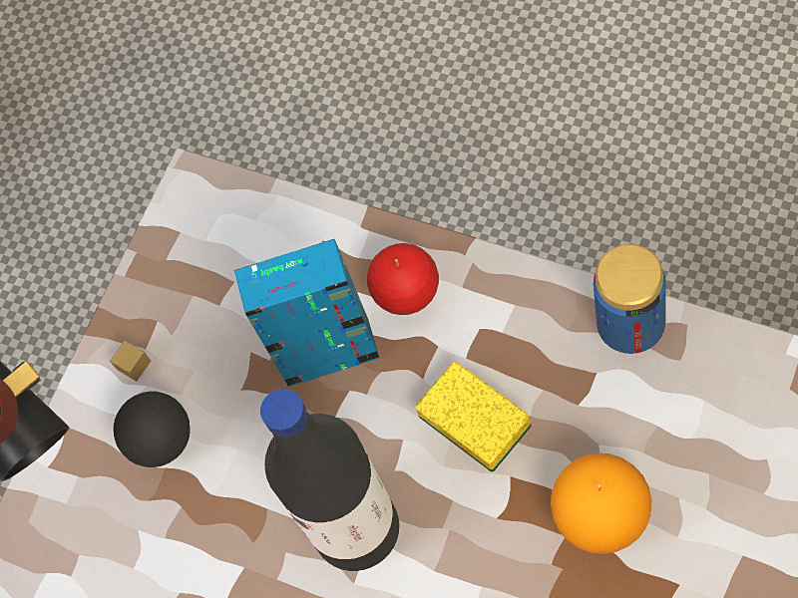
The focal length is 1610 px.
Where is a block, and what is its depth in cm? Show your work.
Location: (130, 361)
Edges: (117, 351), (144, 370)
Apparent span = √((144 - 117)² + (370 - 351)²) = 33 px
True span ≈ 3.0 cm
Distance from the camera = focal length × true span / apparent span = 1610 × 3.0 / 33 = 146.4 cm
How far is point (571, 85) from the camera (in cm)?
235.5
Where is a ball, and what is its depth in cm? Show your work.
Location: (152, 429)
Edges: (125, 402), (178, 455)
Apparent span = √((178 - 125)² + (455 - 402)²) = 75 px
True span ≈ 6.5 cm
Distance from the camera = focal length × true span / apparent span = 1610 × 6.5 / 75 = 139.5 cm
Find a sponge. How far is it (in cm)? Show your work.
Location: (473, 416)
Edges: (433, 385), (514, 446)
Apparent span = √((514 - 433)² + (446 - 385)²) = 101 px
True span ≈ 8.8 cm
Distance from the camera = focal length × true span / apparent span = 1610 × 8.8 / 101 = 140.3 cm
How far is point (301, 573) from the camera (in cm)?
137.2
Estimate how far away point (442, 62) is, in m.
2.404
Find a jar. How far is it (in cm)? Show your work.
Location: (629, 298)
Edges: (595, 299), (665, 299)
Apparent span = 665 - 595 = 70 px
True span ≈ 5.8 cm
Distance from the camera = focal length × true span / apparent span = 1610 × 5.8 / 70 = 133.4 cm
